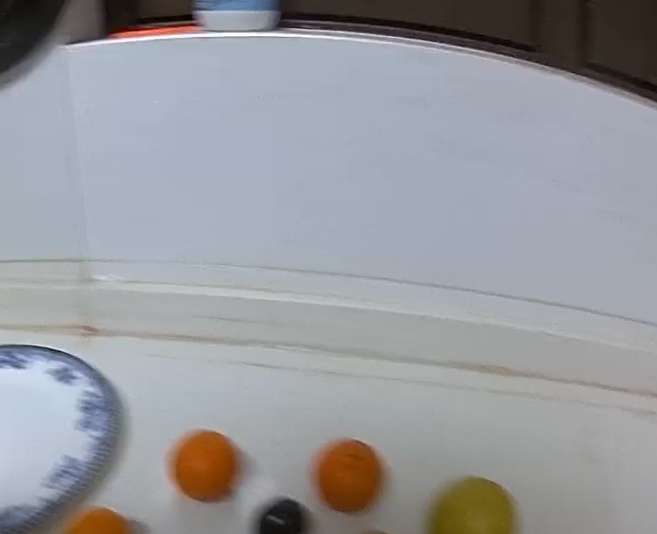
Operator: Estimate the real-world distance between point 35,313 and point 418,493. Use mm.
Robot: Somewhere around 359mm.
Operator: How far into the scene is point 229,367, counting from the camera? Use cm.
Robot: About 41.2cm.
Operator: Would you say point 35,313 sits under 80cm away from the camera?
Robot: yes
